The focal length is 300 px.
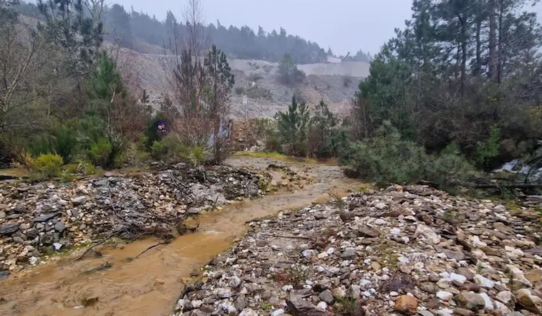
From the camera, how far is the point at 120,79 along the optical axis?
29.5 ft

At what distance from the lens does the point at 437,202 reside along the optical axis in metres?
5.11

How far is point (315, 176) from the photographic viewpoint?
10.9 metres

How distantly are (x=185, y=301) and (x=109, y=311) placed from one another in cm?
89

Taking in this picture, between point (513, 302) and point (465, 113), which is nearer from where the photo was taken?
point (513, 302)

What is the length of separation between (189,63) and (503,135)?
10.2m

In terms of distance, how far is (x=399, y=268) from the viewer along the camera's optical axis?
2809 mm

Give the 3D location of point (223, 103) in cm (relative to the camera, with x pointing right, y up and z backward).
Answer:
(-162, 178, -968)

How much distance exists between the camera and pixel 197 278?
3657mm

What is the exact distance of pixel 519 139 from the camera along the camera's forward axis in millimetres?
10024

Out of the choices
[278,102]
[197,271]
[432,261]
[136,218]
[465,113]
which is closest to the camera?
[432,261]

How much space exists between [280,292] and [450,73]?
16.8 metres

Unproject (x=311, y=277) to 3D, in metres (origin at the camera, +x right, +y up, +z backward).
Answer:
(0.39, -1.20, -2.98)

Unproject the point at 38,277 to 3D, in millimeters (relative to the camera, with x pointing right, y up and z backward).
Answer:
(-3072, -1576, -3579)

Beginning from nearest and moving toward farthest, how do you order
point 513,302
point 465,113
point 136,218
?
point 513,302 < point 136,218 < point 465,113

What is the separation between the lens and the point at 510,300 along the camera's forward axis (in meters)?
2.36

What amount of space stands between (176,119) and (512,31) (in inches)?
579

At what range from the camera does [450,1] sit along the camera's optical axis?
15.3m

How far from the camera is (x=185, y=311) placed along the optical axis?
8.92 feet

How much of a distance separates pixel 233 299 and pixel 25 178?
17.5ft

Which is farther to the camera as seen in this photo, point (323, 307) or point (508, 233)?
point (508, 233)

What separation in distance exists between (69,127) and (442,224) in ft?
30.6

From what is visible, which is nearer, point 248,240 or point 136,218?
point 248,240
